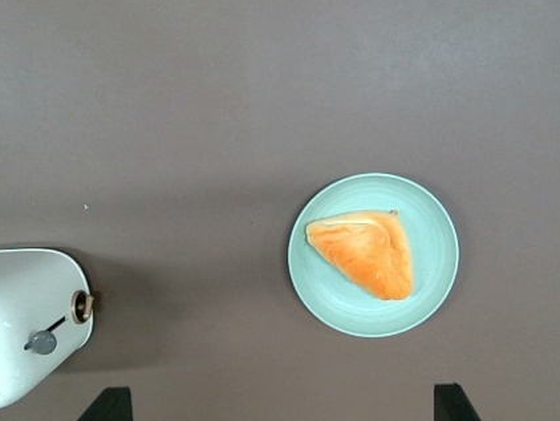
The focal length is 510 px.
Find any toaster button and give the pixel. column 44, row 343
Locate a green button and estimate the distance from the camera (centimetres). Not found.
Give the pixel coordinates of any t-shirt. Not in frame.
